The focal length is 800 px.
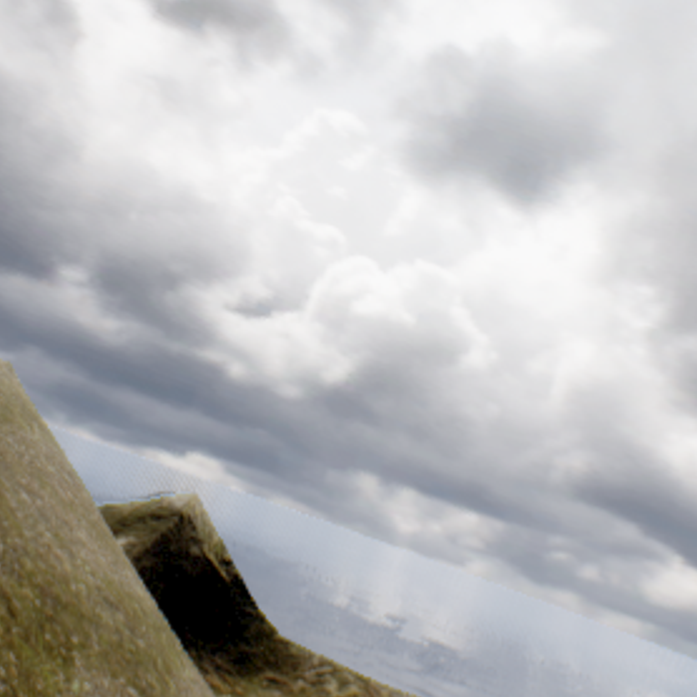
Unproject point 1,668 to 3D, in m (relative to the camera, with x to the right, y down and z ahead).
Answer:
(-2.68, 2.33, 6.53)

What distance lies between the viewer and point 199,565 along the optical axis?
96.8ft

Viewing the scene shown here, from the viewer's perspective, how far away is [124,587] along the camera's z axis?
976 centimetres

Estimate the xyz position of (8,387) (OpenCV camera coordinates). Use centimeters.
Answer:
(-483, 47, 1130)

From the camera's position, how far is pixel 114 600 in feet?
29.4

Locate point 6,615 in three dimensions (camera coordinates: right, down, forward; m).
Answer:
(-2.86, 2.11, 6.99)

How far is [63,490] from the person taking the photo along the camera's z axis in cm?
1027

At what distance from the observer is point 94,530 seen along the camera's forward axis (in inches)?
409

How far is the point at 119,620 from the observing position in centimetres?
870

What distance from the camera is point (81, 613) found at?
26.4 ft

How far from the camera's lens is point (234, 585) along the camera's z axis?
3008cm

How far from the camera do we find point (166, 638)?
10.2m
